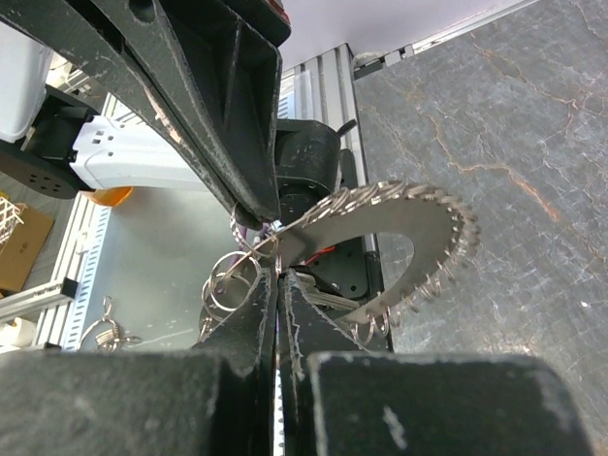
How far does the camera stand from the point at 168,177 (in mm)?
398

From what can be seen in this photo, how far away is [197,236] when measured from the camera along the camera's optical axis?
23.35 inches

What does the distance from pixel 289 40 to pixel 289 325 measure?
625mm

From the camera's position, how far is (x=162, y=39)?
0.132m

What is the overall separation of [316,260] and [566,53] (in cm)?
34.9

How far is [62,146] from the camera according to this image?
391 millimetres

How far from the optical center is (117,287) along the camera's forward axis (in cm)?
62.1

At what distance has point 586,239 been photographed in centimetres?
36.9

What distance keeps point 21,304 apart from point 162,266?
0.991 feet

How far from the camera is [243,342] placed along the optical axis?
0.272 ft

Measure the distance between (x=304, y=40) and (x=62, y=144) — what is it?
15.69 inches

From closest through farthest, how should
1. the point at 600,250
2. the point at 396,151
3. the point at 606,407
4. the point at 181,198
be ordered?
the point at 606,407
the point at 600,250
the point at 396,151
the point at 181,198

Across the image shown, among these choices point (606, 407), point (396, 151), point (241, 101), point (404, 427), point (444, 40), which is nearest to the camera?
point (404, 427)

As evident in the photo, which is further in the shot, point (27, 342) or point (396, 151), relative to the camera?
point (27, 342)

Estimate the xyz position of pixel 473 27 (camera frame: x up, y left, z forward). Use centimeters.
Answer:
(26.0, -21.9, 55.3)

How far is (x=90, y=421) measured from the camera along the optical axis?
0.097 ft

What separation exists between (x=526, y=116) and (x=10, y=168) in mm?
522

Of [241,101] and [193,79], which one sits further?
[241,101]

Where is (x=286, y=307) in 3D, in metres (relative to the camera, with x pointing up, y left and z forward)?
(-0.020, 0.005, 0.107)

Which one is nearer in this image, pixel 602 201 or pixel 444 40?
pixel 602 201

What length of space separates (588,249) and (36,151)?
1.644 ft

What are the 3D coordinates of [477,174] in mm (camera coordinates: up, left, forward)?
(56, -179, 443)

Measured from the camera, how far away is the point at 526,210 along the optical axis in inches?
15.89
